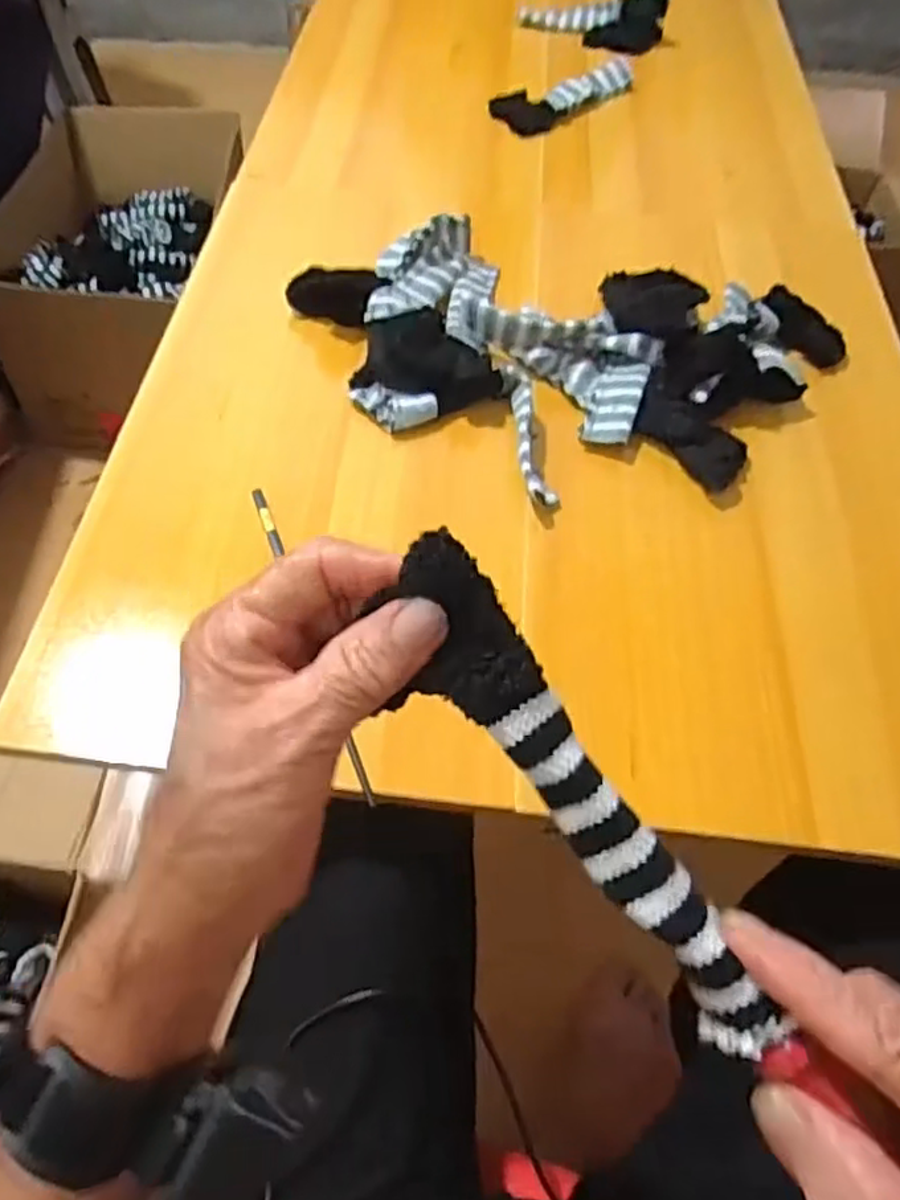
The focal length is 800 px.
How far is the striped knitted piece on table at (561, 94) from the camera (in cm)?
87.0
